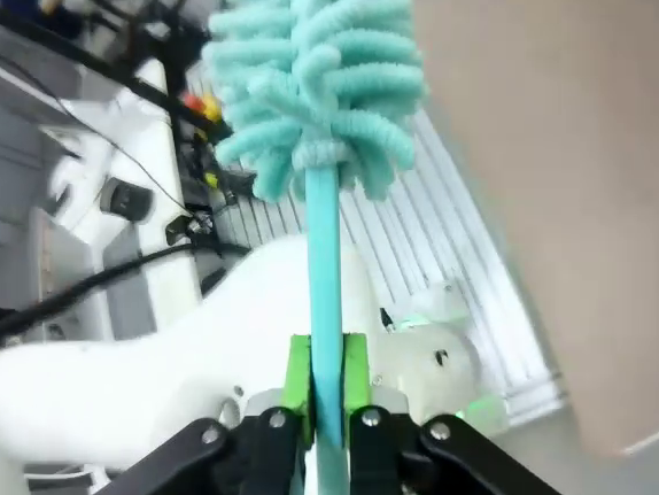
Between the spot at pixel column 232, row 438 and the spot at pixel column 482, row 264, the lens is nearest to the spot at pixel column 232, row 438.
The real-world distance between the spot at pixel column 474, row 370 and the spot at pixel column 258, row 103 is approximately 53.6 cm.
The spot at pixel column 474, row 370 lies at roughly 54.7 cm from the camera.
Measured in 3D, the distance from the spot at pixel column 482, row 264 to the spot at pixel column 366, row 236 is 19.8 cm.
